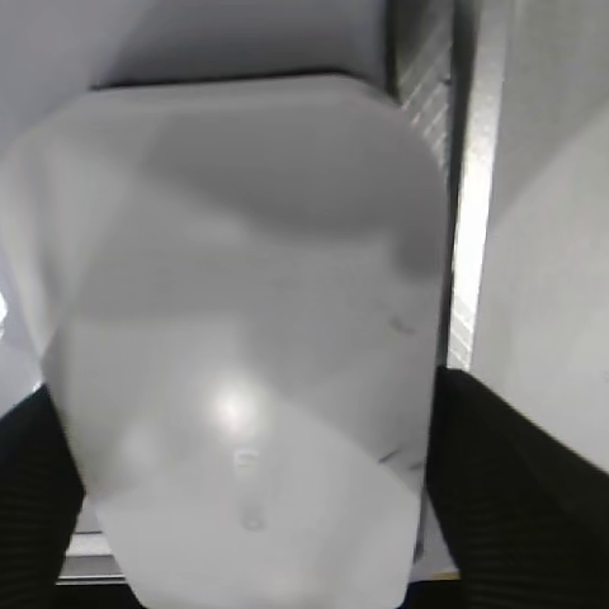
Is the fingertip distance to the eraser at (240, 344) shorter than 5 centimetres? Yes
